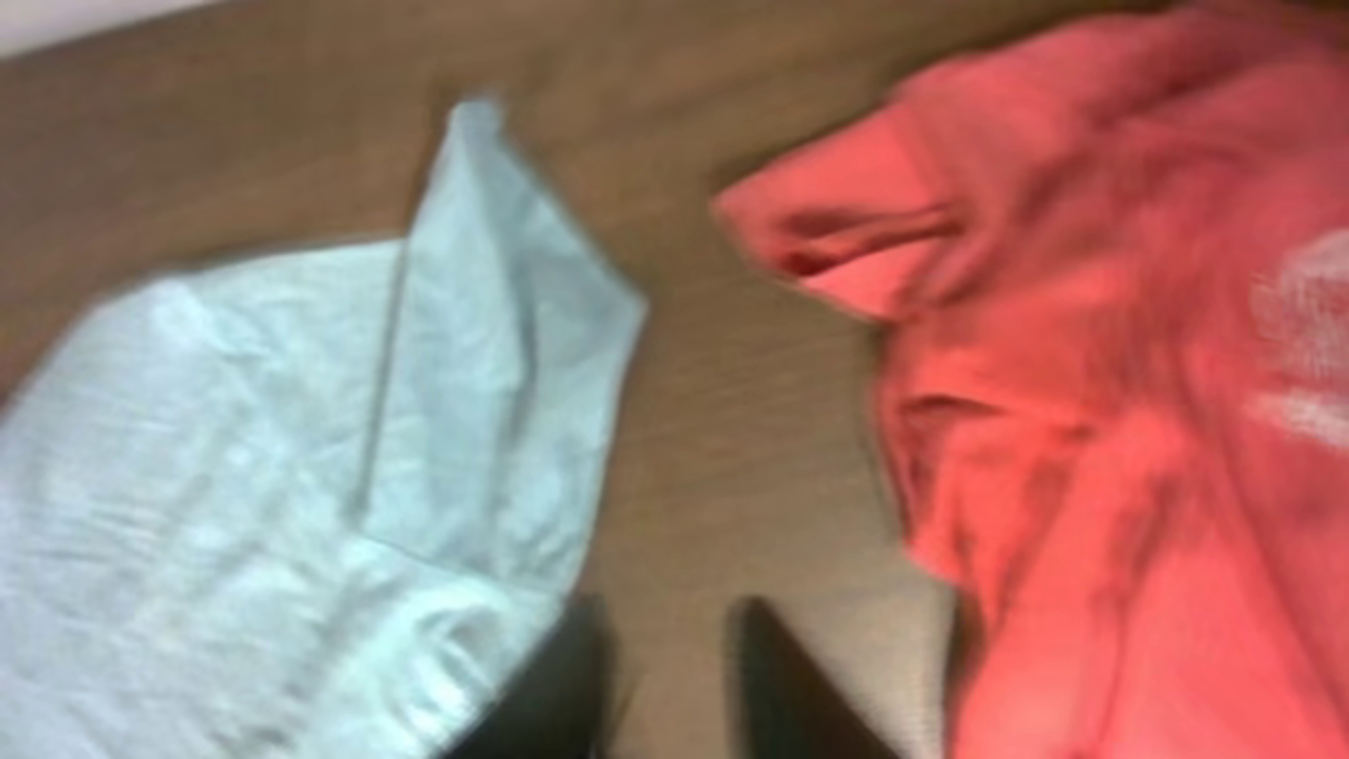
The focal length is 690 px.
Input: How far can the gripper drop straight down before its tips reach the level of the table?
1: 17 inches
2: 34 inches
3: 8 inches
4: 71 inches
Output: 3
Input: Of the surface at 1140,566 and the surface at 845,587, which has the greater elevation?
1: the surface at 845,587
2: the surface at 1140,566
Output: 2
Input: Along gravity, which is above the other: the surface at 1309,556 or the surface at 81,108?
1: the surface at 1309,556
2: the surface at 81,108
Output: 1
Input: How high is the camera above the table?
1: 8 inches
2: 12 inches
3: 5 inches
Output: 2
